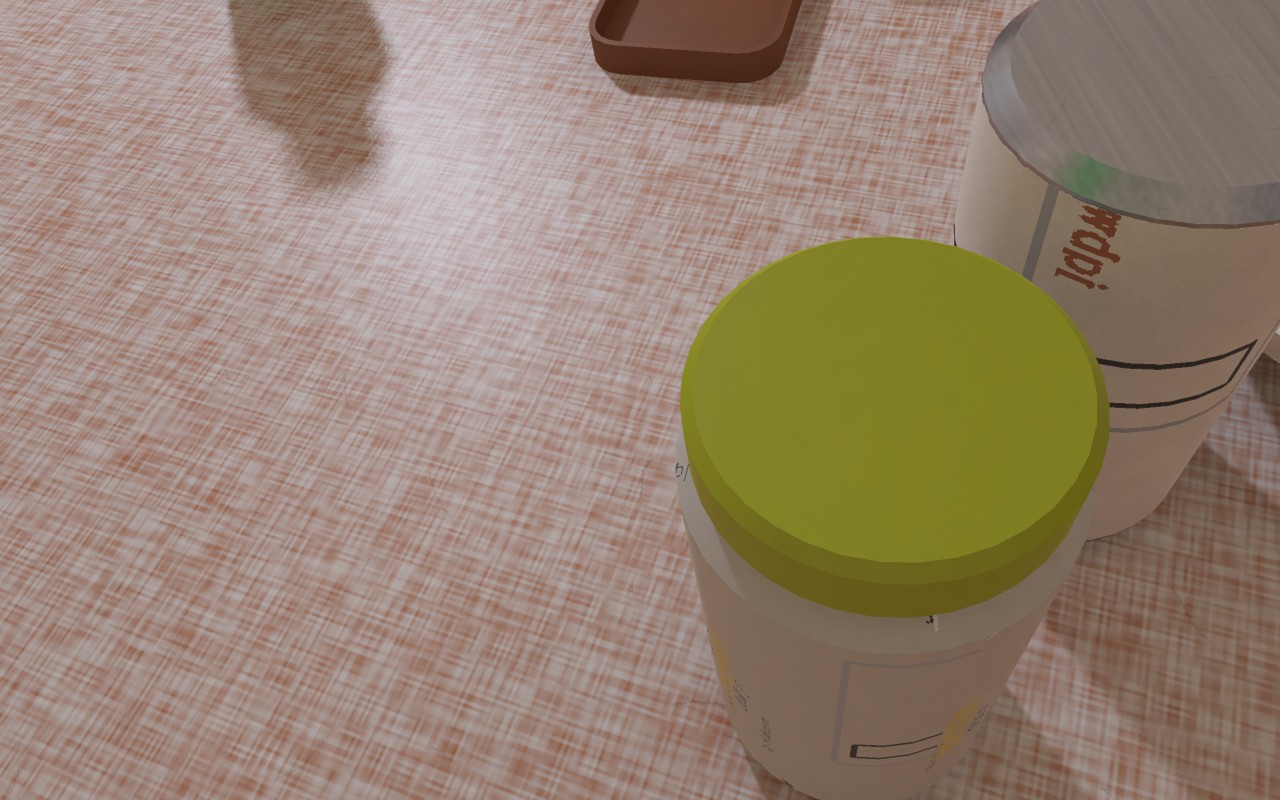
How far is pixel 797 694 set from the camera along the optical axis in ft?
0.517

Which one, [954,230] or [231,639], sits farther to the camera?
[231,639]

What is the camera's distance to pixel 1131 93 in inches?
6.35

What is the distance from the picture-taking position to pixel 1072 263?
16.7 centimetres

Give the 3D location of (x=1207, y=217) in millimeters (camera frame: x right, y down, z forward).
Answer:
(88, -28, 149)

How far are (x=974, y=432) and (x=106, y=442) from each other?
0.280 m

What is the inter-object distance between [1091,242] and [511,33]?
298 mm

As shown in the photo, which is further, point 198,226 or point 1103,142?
point 198,226

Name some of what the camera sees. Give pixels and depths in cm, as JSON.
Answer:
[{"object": "jar", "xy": [881, 501], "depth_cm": 12.2}]

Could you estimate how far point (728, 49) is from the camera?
35.3 cm

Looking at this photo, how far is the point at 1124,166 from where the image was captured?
6.01 inches

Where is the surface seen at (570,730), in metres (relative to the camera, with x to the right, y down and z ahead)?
(-0.017, 0.081, 0.237)

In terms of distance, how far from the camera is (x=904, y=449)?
4.94 inches

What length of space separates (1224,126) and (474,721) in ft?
0.666

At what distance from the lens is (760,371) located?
135mm

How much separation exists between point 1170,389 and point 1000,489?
0.287 feet

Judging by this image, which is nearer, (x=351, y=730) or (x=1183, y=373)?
(x=1183, y=373)

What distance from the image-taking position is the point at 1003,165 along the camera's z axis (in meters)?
0.168
